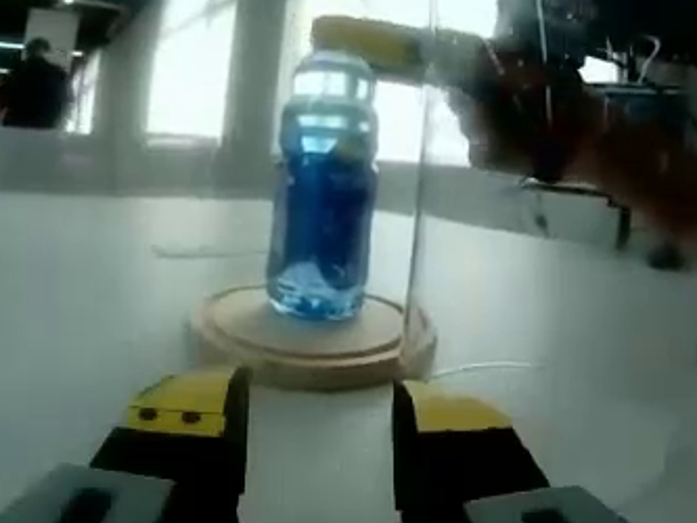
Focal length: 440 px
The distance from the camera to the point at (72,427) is 6.5 in.
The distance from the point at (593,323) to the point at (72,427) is 16.8 in.
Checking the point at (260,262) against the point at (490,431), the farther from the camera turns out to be the point at (260,262).
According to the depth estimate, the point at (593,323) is 15.3 in from the camera.
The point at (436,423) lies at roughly 3.7 in from the camera.
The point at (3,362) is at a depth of 7.7 in.
